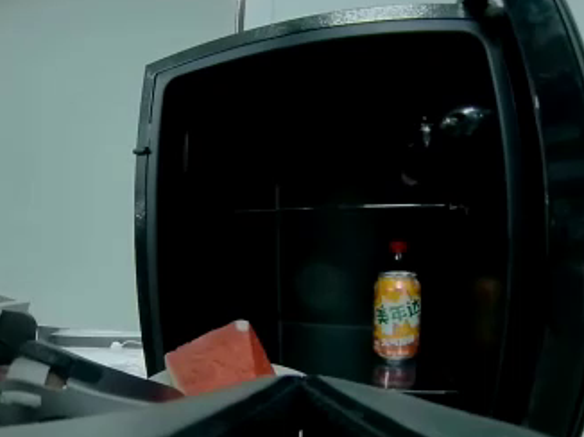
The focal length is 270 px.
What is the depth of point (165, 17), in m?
0.880
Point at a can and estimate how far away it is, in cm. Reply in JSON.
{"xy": [396, 287], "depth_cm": 33.1}
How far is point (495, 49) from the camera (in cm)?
16.2
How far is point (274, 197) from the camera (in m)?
0.524
